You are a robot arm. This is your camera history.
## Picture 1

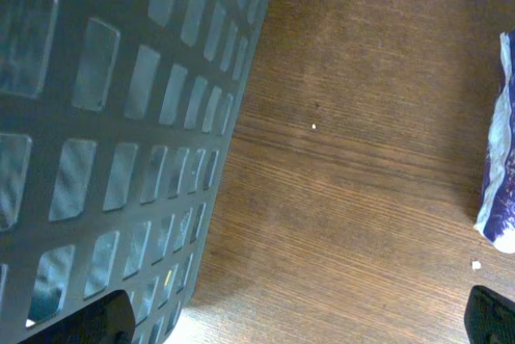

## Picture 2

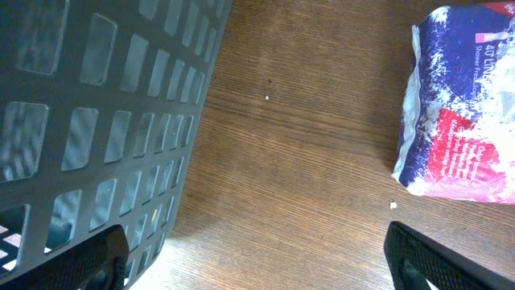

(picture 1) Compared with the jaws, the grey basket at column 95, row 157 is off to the left.
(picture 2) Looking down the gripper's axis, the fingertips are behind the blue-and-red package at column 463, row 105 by 3.7 inches.
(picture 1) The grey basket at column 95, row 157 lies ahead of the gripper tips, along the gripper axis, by 1.5 inches.
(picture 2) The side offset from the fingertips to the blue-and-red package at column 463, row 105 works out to 5.3 inches to the right.
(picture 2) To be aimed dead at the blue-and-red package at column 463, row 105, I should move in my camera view up.
